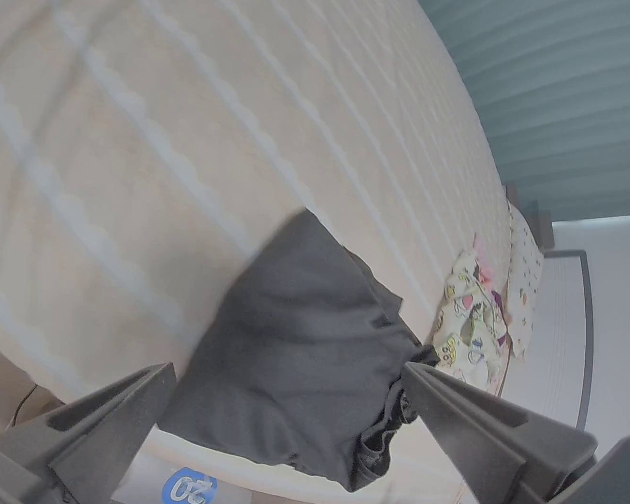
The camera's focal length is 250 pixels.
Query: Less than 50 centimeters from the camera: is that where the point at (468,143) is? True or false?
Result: False.
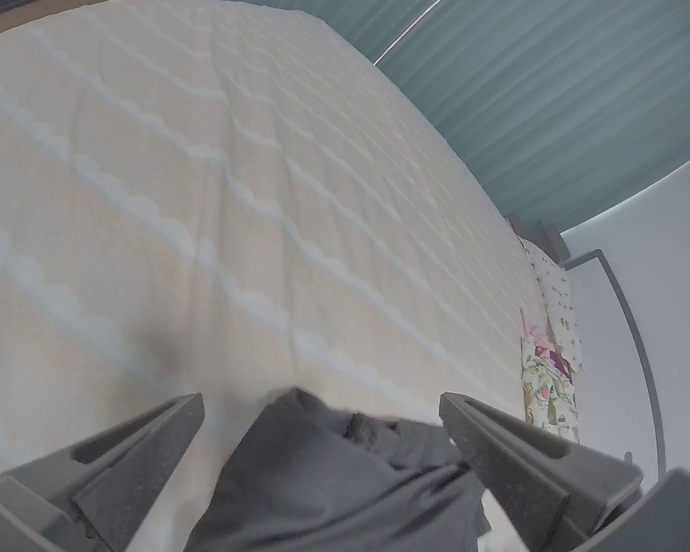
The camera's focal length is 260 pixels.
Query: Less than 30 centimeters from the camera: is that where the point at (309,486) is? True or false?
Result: True.
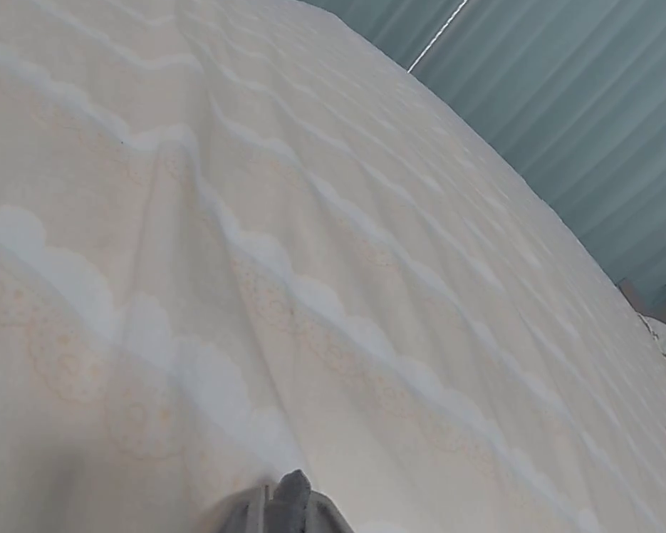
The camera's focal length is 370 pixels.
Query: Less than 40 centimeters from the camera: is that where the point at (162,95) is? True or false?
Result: True.
